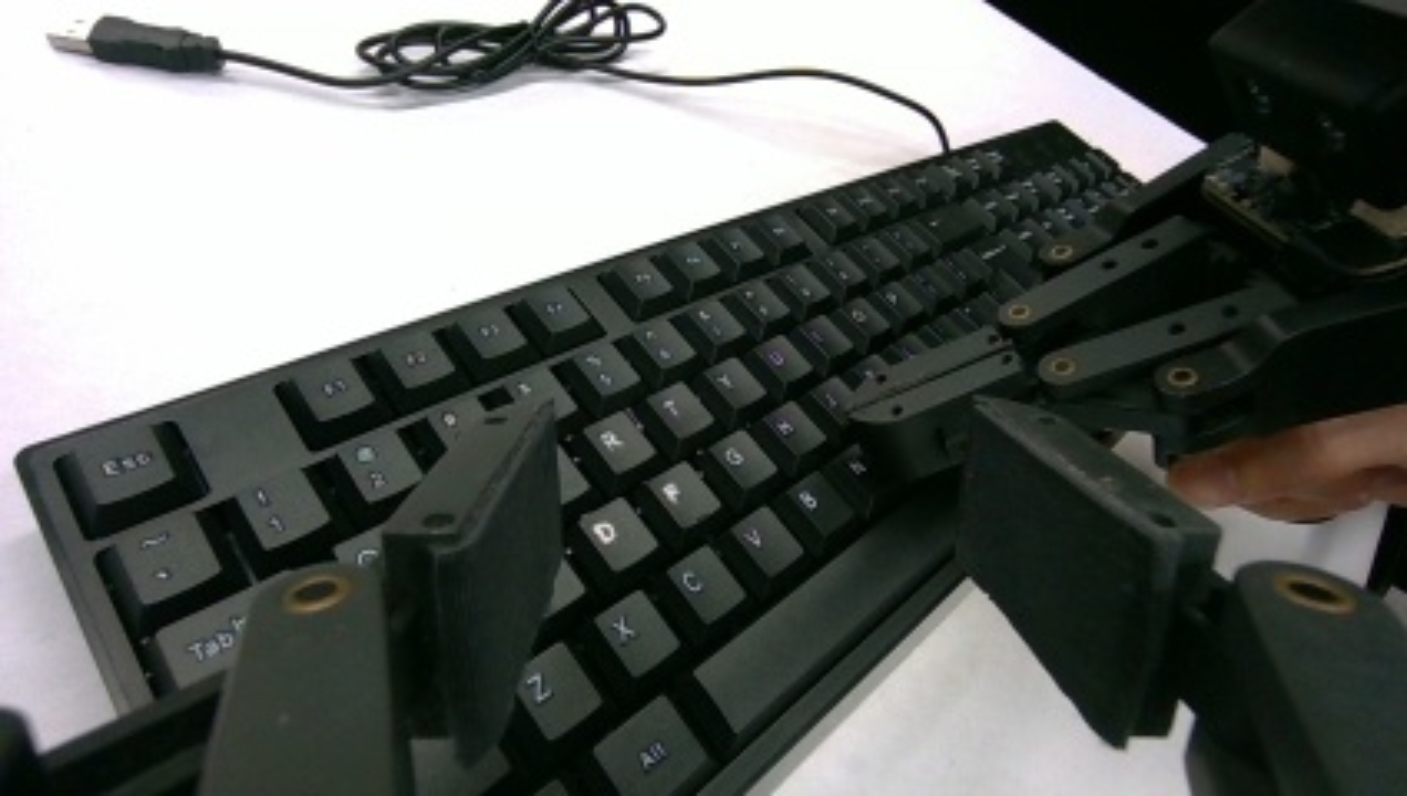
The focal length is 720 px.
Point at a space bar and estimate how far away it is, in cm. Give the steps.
Location: (768, 664)
Endpoints: (805, 585), (853, 645)
Apparent size = √((853 − 805)² + (645 − 585)²) = 77 px
Real size ≈ 1.6 cm
Depth = focal length × real size / apparent size = 720 × 1.6 / 77 = 15.0 cm
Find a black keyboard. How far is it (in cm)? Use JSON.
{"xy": [758, 565], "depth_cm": 15.9}
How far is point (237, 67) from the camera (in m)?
0.247
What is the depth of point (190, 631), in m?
0.119
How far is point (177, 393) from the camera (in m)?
0.167
